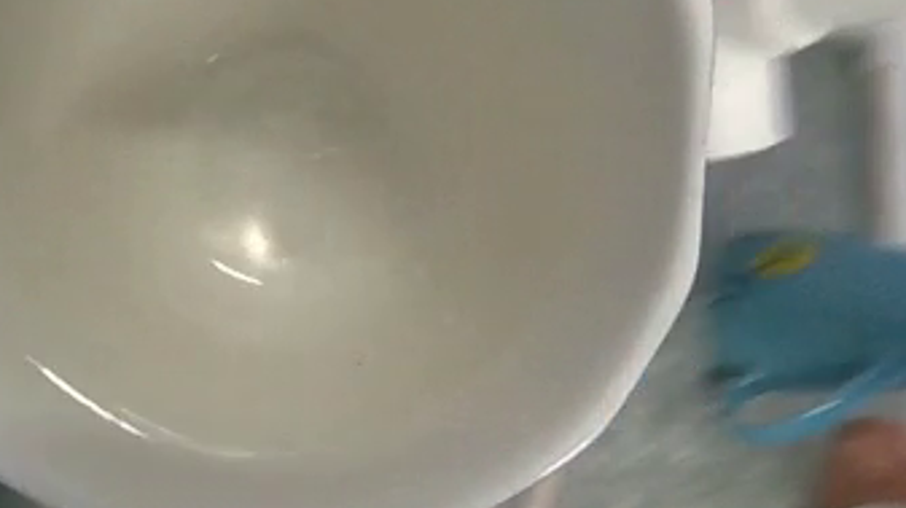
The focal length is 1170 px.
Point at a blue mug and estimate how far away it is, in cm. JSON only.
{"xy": [842, 313], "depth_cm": 53.0}
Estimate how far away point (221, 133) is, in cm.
11.6
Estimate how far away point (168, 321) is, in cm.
11.5
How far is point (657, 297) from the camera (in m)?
0.103
